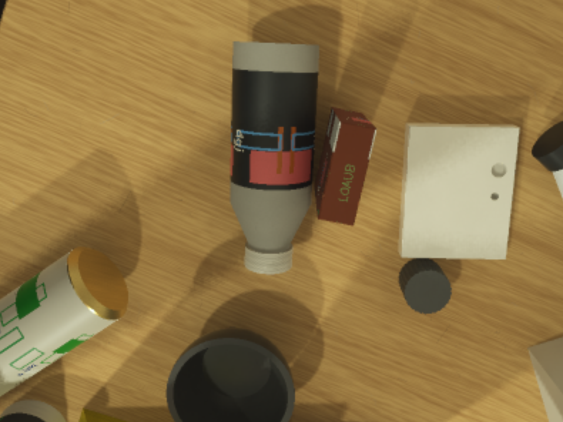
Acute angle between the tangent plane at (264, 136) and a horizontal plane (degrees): 9
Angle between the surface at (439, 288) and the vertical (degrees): 90
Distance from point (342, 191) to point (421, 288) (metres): 0.107
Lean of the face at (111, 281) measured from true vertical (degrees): 0
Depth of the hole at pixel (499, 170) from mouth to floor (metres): 0.005
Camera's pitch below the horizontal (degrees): 73
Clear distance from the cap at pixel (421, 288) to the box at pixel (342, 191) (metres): 0.066
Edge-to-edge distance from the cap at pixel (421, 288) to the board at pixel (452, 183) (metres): 0.004
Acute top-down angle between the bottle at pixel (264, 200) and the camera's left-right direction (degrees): 88
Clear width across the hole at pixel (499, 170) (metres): 0.010
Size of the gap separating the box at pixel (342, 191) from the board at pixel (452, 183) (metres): 0.029
